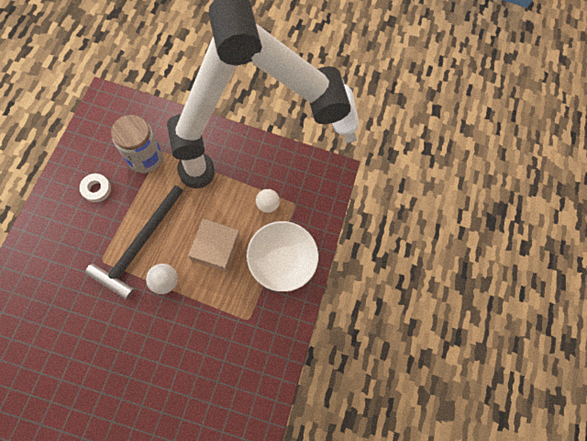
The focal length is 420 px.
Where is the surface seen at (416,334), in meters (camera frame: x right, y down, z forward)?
(0.501, 0.464, 1.699)

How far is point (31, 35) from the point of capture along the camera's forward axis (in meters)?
1.956

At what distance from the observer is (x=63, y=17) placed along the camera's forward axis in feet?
6.563

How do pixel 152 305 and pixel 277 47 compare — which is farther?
pixel 152 305

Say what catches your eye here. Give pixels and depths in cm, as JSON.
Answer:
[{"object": "box", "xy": [214, 245], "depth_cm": 93.7}, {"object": "hammer", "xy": [133, 249], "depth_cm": 95.1}, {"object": "bowl", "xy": [282, 256], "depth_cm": 99.7}]

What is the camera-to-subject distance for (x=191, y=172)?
3.222 feet

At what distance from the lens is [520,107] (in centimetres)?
208.0

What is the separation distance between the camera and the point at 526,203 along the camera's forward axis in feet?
6.306

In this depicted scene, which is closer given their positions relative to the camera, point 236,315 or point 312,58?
point 236,315

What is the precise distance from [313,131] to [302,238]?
3.441 feet

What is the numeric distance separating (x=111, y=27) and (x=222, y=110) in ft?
2.281

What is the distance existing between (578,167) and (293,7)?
160.5 centimetres

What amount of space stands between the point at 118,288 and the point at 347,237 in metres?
1.073

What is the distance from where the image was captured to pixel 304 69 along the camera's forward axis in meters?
0.665

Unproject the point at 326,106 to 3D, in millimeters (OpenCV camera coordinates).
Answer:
(54, -188, 689)

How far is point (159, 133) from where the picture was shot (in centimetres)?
106.9

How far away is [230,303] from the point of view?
958 millimetres

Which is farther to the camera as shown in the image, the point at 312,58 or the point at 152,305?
the point at 312,58
